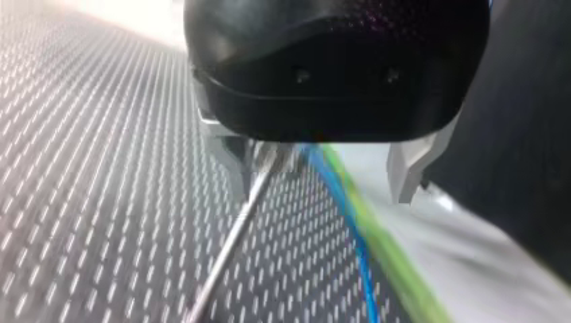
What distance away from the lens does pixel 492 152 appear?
0.767 m

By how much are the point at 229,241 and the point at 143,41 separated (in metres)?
0.613

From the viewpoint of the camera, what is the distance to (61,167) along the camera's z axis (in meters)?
0.306

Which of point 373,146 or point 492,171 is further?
point 373,146

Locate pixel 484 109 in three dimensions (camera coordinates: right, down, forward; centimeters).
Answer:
(36.4, -12.1, 77.1)

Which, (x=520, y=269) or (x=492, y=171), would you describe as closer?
(x=520, y=269)

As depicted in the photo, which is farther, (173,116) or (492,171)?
(492,171)

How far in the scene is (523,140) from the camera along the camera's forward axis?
724 mm

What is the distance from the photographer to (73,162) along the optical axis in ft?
1.045

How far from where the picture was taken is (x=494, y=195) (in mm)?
771

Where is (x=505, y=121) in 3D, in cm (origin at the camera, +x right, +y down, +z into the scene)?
(38.9, -9.5, 74.1)

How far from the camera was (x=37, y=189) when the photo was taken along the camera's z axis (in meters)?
0.274

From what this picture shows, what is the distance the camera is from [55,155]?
316mm

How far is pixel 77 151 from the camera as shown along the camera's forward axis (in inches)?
13.09

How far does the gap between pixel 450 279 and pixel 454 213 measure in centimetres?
36.2

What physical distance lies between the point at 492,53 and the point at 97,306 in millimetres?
775

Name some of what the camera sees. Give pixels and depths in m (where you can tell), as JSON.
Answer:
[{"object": "thin upright post", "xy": [232, 242], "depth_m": 0.219}, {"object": "blue cable", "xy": [344, 202]}]

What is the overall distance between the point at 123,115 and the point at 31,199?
18.5 centimetres
